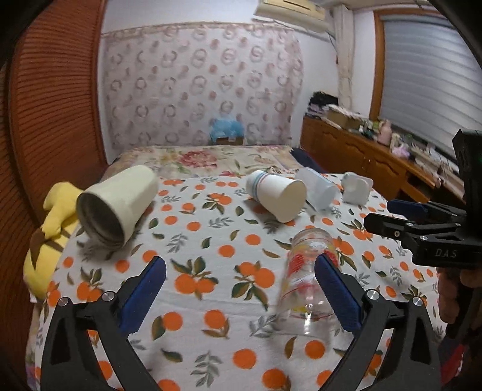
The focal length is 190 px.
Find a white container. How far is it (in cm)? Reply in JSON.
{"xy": [283, 196], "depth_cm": 25.4}
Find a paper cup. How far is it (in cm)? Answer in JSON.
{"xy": [111, 207], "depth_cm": 17.1}
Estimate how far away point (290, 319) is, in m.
0.156
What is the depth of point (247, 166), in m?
1.133
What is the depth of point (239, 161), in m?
1.186
